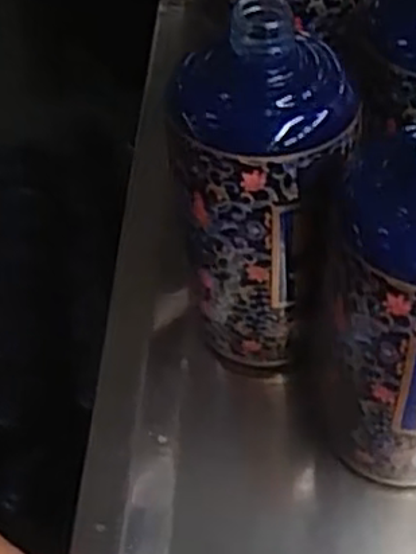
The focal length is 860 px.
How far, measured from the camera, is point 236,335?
0.433 m

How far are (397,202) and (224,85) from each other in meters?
0.094

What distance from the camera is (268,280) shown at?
0.392m

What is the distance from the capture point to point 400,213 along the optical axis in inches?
11.89

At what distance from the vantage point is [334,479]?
418 mm

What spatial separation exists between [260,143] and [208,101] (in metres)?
0.031

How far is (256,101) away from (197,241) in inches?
3.15

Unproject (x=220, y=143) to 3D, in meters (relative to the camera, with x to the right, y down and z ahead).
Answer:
(0.005, -0.055, 0.352)

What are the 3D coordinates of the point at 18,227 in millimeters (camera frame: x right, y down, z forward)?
(-243, -64, 1146)

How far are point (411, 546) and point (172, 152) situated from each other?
212 millimetres

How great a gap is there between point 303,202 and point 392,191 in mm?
54

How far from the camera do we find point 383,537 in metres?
0.401

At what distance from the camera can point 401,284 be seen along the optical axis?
0.294 meters

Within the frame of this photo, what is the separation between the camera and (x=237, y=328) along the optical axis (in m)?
0.427

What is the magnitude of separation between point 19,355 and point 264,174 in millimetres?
725

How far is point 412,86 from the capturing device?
373 millimetres

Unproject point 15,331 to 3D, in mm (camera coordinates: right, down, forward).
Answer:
(-223, 64, 1037)

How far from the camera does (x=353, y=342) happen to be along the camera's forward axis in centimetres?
33.4
